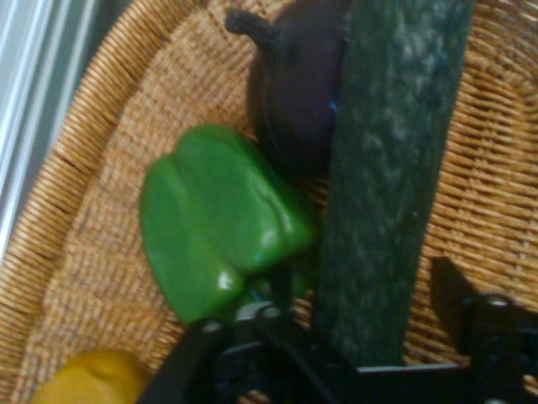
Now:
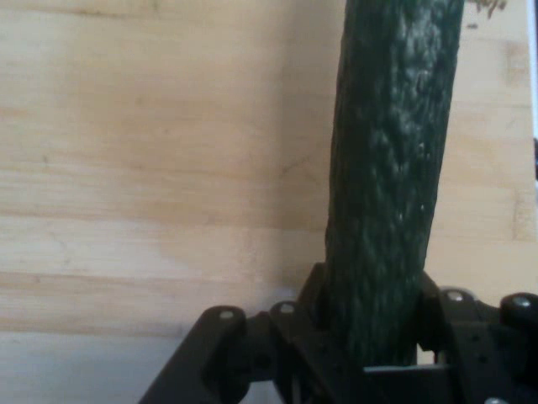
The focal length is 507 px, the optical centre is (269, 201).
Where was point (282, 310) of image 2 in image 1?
moved
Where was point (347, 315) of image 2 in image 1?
moved
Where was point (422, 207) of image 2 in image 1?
moved
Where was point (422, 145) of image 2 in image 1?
moved
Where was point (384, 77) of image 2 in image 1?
moved
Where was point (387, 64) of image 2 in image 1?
moved
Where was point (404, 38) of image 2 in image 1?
moved
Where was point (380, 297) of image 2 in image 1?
moved
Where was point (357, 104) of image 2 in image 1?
moved
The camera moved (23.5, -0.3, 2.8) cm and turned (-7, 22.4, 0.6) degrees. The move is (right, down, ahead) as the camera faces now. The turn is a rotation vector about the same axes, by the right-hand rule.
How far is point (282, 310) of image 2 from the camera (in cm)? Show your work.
In image 1: it moved, so can't triangulate
Estimated depth ≈ 13.6 cm
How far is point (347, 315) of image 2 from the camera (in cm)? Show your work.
In image 1: it moved, so can't triangulate
Estimated depth ≈ 14.2 cm
